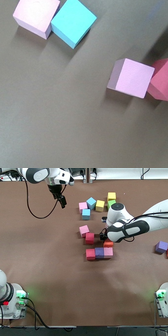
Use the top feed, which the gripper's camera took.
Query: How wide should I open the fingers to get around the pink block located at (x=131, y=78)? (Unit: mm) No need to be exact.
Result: 77 mm
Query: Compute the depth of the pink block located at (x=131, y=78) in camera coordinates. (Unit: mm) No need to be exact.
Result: 350 mm
